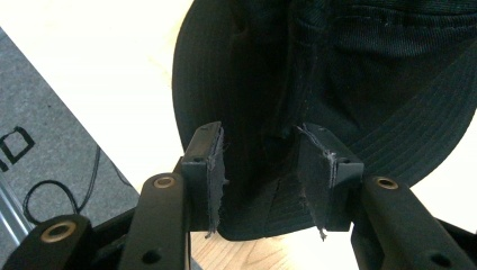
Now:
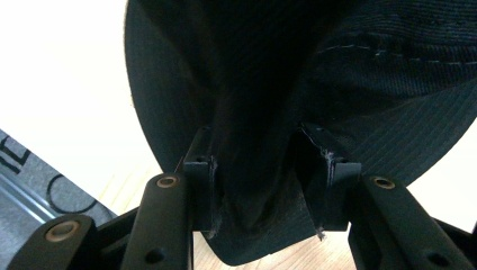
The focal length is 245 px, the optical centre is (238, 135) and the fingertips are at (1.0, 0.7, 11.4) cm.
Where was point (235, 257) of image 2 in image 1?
[235, 232]
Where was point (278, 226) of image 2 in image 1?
[276, 209]
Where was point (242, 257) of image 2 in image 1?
[241, 233]
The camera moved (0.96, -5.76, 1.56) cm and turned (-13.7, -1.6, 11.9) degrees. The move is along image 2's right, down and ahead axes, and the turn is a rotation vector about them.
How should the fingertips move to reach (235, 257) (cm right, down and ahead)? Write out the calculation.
In image 1: (235, 232)
Lens distortion: small
Without the rotation = (235, 232) rotated by (13.7, 1.6, -11.9) degrees = (255, 167)
Disparity in y = 167 − 257 = -90 px
Pixels from centre = 167 − 135 = 32 px
Depth = (focal length × move down − pixels from centre × move ahead) / disparity = (245 × (-5.76) − 32 × 1.56) / (-90) = (-1411.2 − 49.92) / (-90) = -1461.12 / (-90) = 16.2 cm
Right of the camera = (x − centre x) × depth / focal length = (235 − 238) × 16.2 / 245 = -0.2 cm
Down from the camera = (y − centre y) × depth / focal length = (257 − 135) × 16.2 / 245 = 8.1 cm
Offset = (right, down, depth) − fingertips = (-0.2, 8.1, 16.2) − (1.0, 0.7, 11.4) = (-1.2, 7.4, 4.8) cm
Between the fingers? no
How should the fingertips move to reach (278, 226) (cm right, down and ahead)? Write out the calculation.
In image 1: (276, 209)
Lens distortion: small
Without the rotation = (276, 209) rotated by (13.7, 1.6, -11.9) degrees = (290, 139)
Disparity in y = 139 − 226 = -87 px
Pixels from centre = 139 − 135 = 4 px
Depth = (focal length × move down − pixels from centre × move ahead) / disparity = (245 × (-5.76) − 4 × 1.56) / (-87) = (-1411.2 − 6.24) / (-87) = -1417.44 / (-87) = 16.3 cm
Right of the camera = (x − centre x) × depth / focal length = (278 − 238) × 16.3 / 245 = 2.7 cm
Down from the camera = (y − centre y) × depth / focal length = (226 − 135) × 16.3 / 245 = 6.1 cm
Offset = (right, down, depth) − fingertips = (2.7, 6.1, 16.3) − (1.0, 0.7, 11.4) = (1.7, 5.4, 4.9) cm
Between the fingers? no
